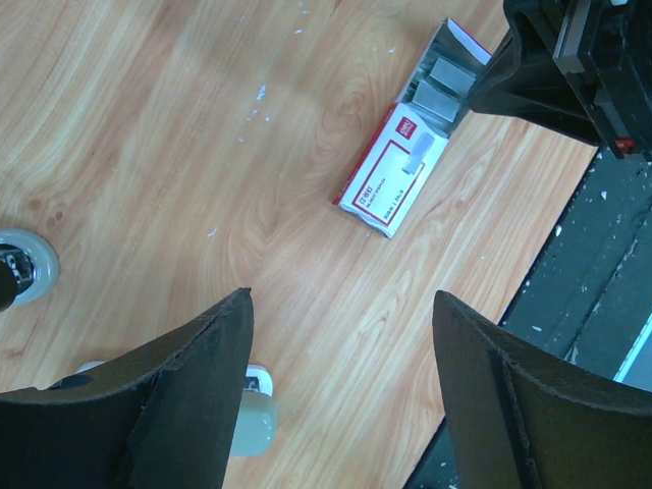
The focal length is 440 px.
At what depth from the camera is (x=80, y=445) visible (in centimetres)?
5.3

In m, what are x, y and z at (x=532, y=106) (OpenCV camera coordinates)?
(0.102, -0.068, 0.213)

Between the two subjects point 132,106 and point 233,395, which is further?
point 132,106

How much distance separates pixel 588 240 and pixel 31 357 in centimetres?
35.3

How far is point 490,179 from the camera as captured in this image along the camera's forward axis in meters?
0.280

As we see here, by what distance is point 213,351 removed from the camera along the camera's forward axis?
10.4 cm

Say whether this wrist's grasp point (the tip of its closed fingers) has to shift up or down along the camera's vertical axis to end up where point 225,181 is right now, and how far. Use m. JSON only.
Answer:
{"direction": "up", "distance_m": 0.053}

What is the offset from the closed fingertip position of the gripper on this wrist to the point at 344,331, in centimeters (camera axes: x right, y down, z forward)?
(0.6, 3.6, 12.5)

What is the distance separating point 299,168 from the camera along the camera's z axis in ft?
0.817

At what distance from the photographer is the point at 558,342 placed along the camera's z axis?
1.028 feet

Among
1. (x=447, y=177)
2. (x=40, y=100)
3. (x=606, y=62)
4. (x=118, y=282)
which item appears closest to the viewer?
(x=606, y=62)

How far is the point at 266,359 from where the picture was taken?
26.5 cm

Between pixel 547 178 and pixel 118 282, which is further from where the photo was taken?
pixel 547 178

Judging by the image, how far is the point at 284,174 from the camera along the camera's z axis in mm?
248

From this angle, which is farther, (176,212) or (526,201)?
(526,201)

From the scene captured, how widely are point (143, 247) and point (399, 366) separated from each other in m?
0.173

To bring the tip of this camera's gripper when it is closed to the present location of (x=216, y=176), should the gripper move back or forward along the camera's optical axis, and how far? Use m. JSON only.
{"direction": "forward", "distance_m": 0.090}

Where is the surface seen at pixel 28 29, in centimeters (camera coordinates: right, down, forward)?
(-13.7, -9.9, 20.7)

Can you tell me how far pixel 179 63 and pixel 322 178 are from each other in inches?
3.69

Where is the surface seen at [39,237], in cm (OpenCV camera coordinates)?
(-14.1, -0.3, 22.1)

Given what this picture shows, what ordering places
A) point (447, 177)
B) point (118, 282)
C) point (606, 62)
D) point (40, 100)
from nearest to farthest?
1. point (606, 62)
2. point (40, 100)
3. point (118, 282)
4. point (447, 177)

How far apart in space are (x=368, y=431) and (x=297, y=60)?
0.235m

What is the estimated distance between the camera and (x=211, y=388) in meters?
0.102

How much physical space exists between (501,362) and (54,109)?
0.228 meters

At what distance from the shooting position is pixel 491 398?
0.292 feet

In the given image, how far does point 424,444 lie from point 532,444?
0.261 meters

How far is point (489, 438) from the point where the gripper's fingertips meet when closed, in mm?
69
